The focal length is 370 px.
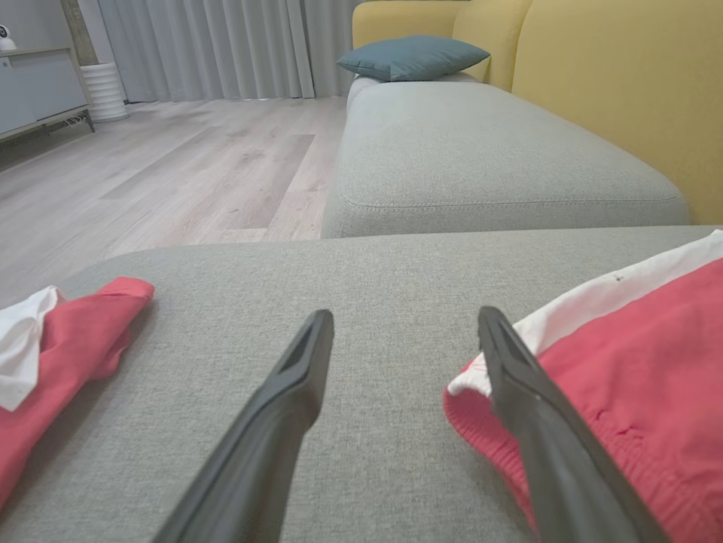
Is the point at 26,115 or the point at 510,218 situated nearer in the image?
the point at 510,218

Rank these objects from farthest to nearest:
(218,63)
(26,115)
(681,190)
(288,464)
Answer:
(218,63) → (26,115) → (681,190) → (288,464)

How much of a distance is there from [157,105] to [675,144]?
150.11 inches

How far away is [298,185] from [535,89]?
947mm

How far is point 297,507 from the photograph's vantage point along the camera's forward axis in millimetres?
144

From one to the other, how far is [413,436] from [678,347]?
12.8cm

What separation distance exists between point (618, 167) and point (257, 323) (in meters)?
0.594

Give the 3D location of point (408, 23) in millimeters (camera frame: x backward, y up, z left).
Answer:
(-2384, 1602, -305)

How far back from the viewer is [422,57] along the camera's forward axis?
4.742 feet

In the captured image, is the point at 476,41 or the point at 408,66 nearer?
the point at 408,66

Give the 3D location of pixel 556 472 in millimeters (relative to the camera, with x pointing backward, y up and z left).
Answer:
(-57, -34, -33)

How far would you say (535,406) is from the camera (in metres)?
0.068

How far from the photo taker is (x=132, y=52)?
11.015 feet

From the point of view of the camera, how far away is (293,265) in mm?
315

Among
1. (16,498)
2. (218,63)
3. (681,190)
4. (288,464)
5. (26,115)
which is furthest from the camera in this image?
(218,63)

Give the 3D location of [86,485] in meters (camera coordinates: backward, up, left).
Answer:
(-0.165, -0.094, 0.120)

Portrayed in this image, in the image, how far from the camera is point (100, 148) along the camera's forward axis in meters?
2.222

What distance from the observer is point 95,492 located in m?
0.162

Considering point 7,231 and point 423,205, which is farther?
point 7,231

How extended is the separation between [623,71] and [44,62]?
2859 millimetres

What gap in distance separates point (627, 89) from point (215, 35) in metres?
3.499

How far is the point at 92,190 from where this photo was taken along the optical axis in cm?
163.0

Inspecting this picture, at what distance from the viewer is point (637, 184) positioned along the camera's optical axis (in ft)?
1.663
